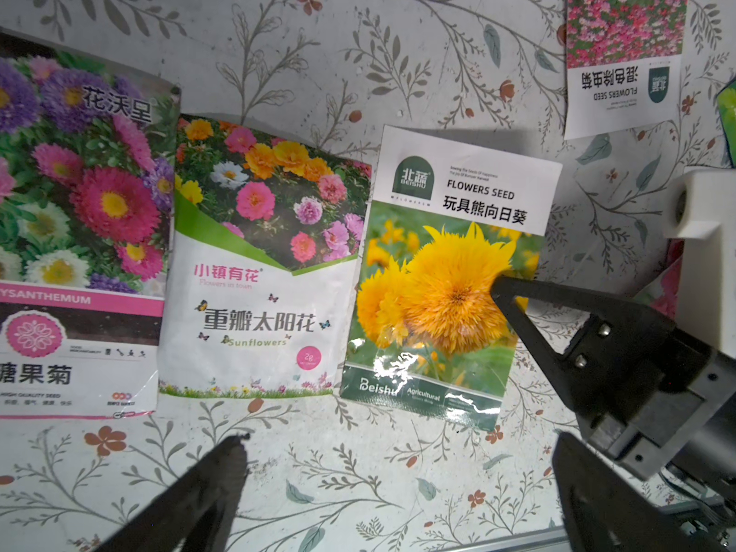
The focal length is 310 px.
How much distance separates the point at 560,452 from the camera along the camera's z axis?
8.4 cm

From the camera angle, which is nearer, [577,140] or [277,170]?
[277,170]

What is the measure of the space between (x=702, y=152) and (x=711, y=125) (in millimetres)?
22

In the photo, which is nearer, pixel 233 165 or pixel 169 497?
pixel 169 497

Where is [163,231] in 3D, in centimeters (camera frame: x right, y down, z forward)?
(-10.9, -2.3, 17.7)

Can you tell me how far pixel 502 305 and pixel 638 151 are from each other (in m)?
0.18

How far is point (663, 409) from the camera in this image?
0.12 m

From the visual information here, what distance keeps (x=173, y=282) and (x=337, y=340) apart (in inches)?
3.94

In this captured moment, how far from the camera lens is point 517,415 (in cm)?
26.8

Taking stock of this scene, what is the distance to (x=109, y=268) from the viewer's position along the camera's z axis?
0.17 m

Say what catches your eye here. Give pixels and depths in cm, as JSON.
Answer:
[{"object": "yellow flower packet", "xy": [444, 286], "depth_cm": 20.1}, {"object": "worktop", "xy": [429, 71], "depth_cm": 18.6}, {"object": "mixed flower packet", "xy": [262, 267], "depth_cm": 19.1}]

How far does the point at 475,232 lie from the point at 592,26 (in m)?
0.16

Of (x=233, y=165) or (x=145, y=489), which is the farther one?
(x=145, y=489)

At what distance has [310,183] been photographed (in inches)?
7.16

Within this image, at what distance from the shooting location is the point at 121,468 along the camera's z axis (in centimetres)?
20.3

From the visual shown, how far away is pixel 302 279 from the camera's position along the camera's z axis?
0.650 ft

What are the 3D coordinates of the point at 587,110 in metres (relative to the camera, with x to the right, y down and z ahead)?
(0.159, -0.112, 0.211)

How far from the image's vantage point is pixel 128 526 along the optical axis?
0.07m
